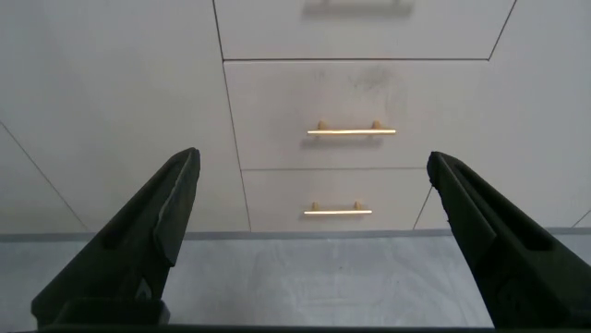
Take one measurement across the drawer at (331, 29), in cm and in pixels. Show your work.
Physical span ~ 39.1 cm
Edge pixels: (219, 29), (501, 29)
Span in the image = 501 - 219 = 282 px
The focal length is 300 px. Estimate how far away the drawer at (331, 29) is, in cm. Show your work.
Distance from the camera = focal length * physical span / span in the image = 300 * 39.1 / 282 = 41.6 cm
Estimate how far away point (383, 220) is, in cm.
70.3
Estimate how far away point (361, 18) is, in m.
0.40
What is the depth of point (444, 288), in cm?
72.5
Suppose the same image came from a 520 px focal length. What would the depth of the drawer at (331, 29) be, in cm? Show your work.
Distance from the camera = focal length * physical span / span in the image = 520 * 39.1 / 282 = 72.1 cm
